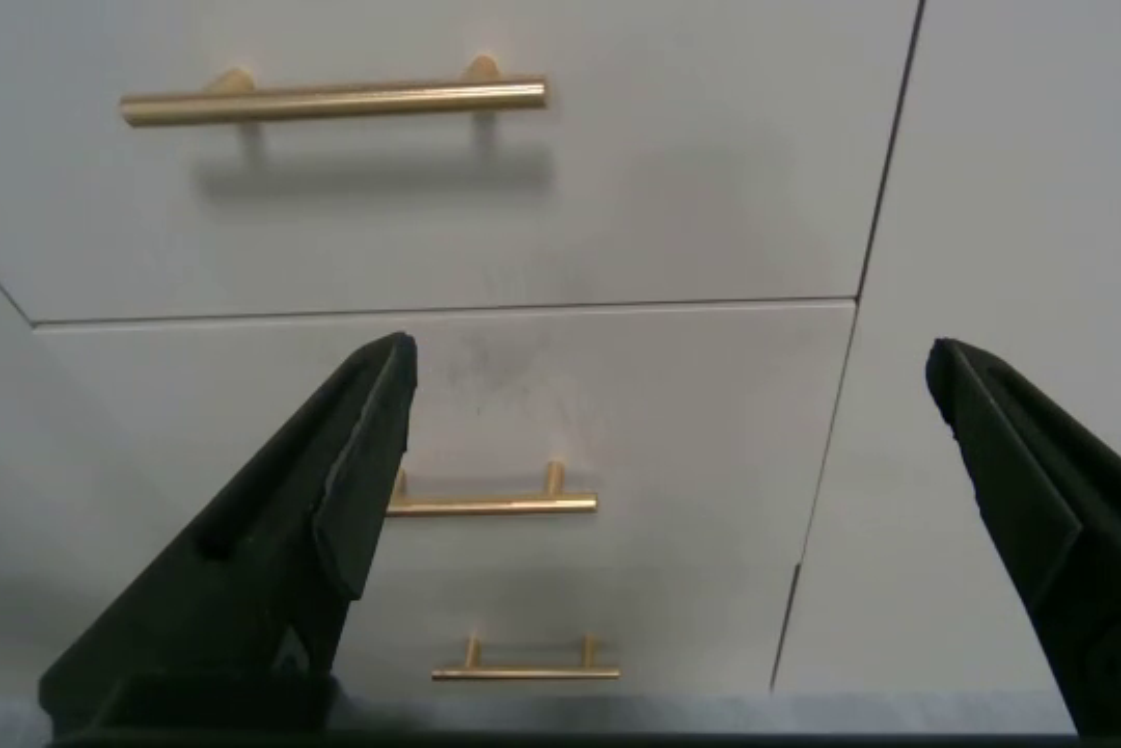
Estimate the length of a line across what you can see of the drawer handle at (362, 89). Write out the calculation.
Real size ≈ 14.0 cm
Opposite edges: (120, 100), (543, 81)
Apparent size = √((543 − 120)² + (100 − 81)²) = 423 px
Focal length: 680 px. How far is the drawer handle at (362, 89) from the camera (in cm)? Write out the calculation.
Depth = focal length × real size ÷ apparent size = 680 × 14.0 ÷ 423 = 22.5 cm
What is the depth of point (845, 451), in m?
0.422
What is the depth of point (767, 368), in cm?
36.6
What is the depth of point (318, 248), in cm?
30.1
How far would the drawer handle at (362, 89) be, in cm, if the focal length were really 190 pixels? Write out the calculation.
Depth = focal length × real size ÷ apparent size = 190 × 14.0 ÷ 423 = 6.3 cm
